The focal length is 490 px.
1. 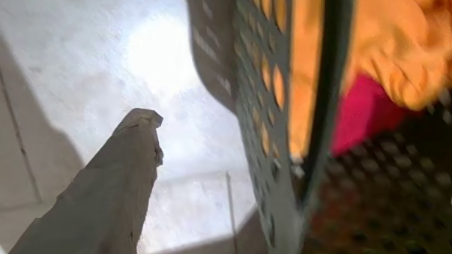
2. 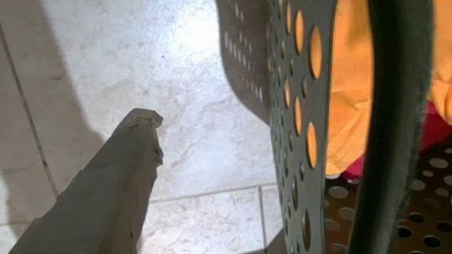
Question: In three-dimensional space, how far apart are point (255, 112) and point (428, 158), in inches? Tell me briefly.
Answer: 7.3in

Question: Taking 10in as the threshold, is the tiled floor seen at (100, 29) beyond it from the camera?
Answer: Yes.

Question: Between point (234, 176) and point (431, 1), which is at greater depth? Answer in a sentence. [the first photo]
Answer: Point (234, 176) is further.

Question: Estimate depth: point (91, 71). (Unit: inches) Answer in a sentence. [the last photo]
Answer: Its depth is about 19.6in.

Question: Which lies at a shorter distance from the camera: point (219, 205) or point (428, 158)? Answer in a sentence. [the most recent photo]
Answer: Point (428, 158) sits closer.

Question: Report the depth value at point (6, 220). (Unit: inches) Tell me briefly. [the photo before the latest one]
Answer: Estimated at 22.6in.

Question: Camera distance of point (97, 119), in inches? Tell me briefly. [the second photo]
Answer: Depth: 20.6in.

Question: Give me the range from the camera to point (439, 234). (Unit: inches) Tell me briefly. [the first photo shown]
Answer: Depth: 14.5in.

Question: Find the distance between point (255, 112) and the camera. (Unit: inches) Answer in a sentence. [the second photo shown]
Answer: That's 20.8in.

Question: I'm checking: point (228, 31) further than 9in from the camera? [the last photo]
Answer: Yes.

